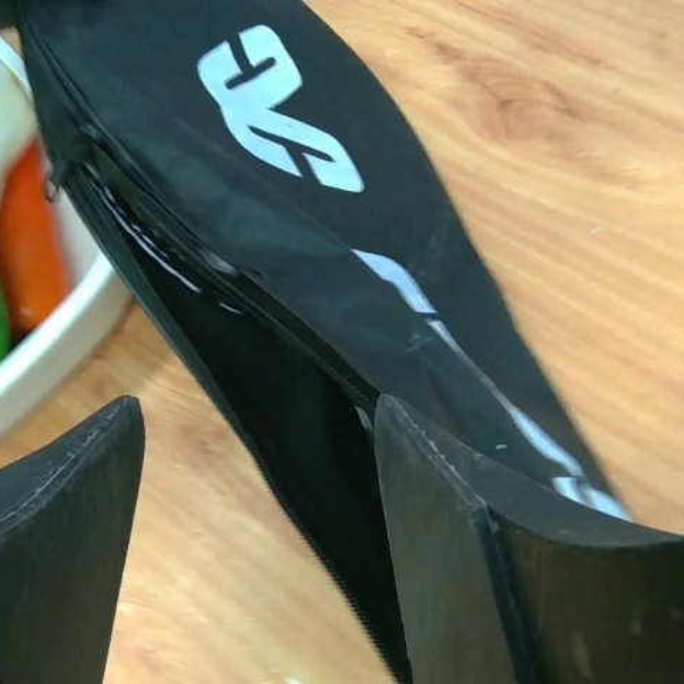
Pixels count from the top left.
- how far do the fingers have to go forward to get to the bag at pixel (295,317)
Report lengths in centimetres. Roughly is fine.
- Close to 6 centimetres.
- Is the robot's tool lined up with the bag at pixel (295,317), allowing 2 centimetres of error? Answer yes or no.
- No
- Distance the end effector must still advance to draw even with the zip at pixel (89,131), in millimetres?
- About 127 millimetres.
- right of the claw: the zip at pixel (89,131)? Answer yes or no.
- No
